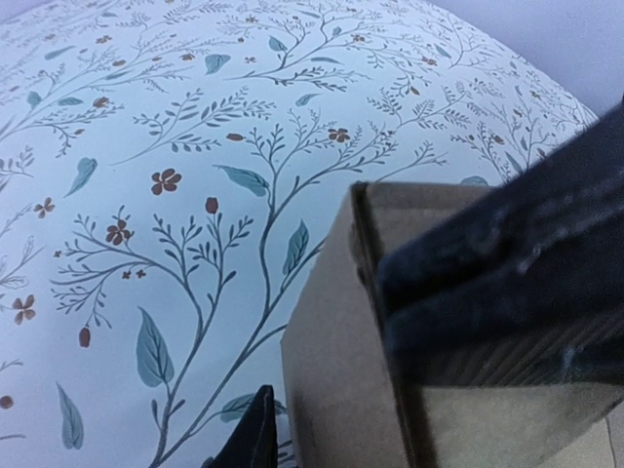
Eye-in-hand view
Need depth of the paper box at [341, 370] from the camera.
roughly 5.6 centimeters
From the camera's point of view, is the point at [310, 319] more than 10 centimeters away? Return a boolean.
false
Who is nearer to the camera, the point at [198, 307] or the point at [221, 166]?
the point at [198, 307]
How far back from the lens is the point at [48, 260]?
roughly 12.0 centimeters
